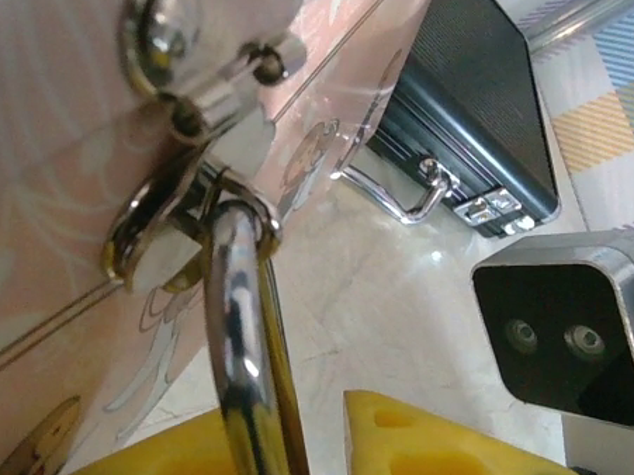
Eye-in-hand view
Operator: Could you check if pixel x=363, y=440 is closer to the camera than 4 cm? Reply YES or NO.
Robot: NO
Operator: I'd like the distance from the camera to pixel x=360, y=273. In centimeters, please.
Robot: Roughly 31.3 cm.
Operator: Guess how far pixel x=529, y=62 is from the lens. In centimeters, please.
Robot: About 47.7 cm from the camera.
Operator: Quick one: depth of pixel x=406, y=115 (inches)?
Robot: It's roughly 12.7 in from the lens.
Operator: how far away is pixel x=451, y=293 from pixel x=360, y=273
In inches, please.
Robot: I'd say 3.8 in.
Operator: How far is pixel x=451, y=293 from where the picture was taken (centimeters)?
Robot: Its depth is about 37.9 cm.
